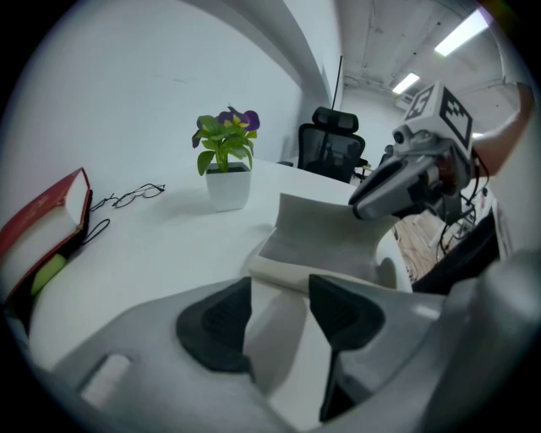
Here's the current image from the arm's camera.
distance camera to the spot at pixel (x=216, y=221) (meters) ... 0.177
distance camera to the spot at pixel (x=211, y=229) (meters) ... 0.163
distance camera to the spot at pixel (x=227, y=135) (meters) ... 0.142
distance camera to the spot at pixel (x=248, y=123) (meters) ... 0.143
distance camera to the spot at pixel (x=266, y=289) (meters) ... 0.108
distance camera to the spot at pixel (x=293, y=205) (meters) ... 0.158
